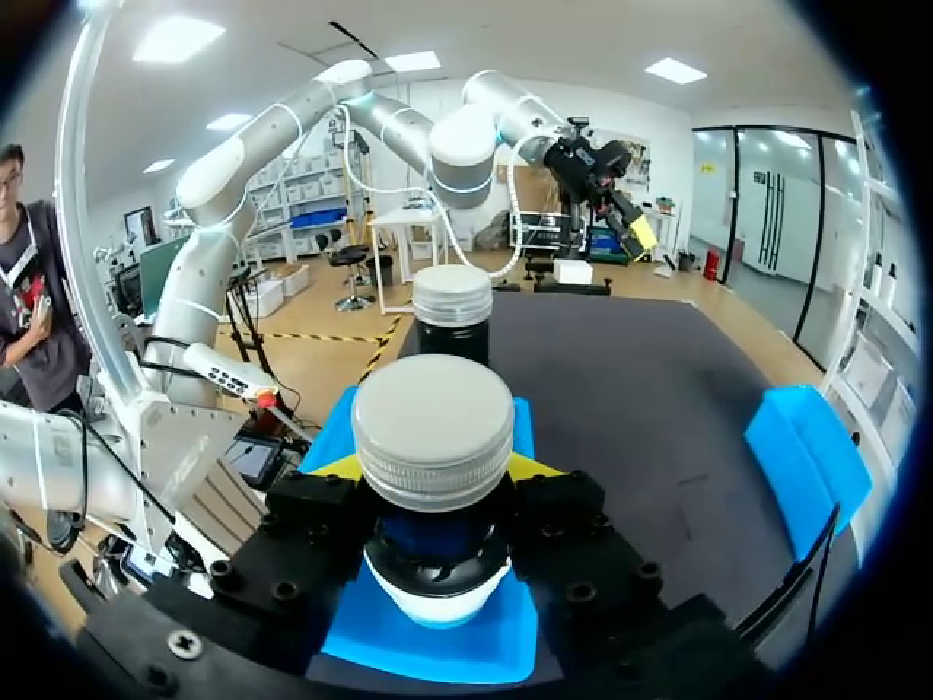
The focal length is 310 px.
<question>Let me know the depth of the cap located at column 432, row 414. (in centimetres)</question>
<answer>Estimated at 7.4 cm.</answer>
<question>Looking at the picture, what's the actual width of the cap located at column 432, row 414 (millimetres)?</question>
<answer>Around 38 mm, I'd say.</answer>
